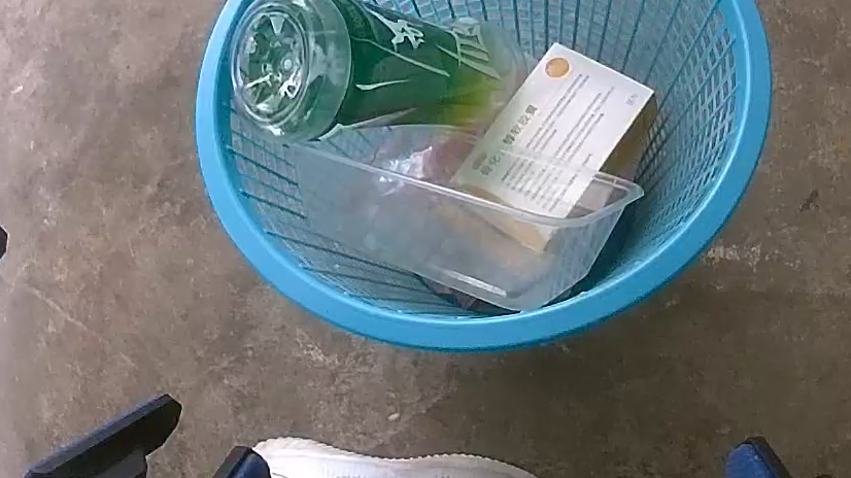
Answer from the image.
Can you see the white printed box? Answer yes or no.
Yes.
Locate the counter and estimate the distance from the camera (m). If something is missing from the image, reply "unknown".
unknown
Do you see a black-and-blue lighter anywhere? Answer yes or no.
No.
